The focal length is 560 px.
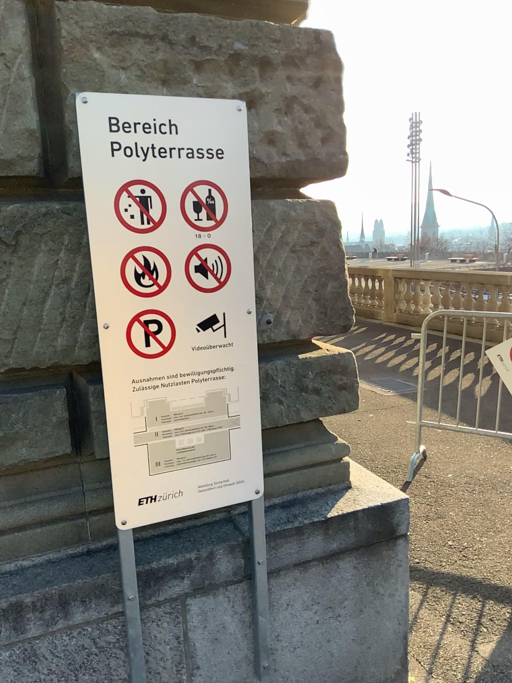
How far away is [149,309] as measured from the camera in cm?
142

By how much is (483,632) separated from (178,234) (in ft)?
6.59

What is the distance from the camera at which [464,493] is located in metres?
3.42

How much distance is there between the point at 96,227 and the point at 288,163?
721mm

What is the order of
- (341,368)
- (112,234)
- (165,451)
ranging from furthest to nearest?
1. (341,368)
2. (165,451)
3. (112,234)

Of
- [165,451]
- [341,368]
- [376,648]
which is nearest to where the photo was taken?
[165,451]

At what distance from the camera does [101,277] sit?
1384 mm

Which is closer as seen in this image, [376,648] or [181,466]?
[181,466]

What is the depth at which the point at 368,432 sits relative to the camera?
4.46m

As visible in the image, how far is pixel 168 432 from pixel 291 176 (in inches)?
36.0

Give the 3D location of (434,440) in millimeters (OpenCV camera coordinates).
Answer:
(1367, 808, 4289)

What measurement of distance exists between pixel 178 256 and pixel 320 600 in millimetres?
1207

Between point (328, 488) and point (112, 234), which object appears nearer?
point (112, 234)

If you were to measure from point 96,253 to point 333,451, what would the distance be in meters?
1.04

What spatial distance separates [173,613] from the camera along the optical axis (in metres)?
1.69

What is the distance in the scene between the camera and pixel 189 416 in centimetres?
152

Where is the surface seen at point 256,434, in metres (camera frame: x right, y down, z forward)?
(0.00, 0.28, 1.59)

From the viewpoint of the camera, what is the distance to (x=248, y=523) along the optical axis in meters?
1.70

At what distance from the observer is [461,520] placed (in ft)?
10.3

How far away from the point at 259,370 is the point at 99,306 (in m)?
0.57

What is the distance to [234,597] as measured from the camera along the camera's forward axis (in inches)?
69.0

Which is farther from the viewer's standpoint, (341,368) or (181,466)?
(341,368)

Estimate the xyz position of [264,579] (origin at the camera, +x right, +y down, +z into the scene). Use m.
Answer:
(0.03, 0.75, 1.74)
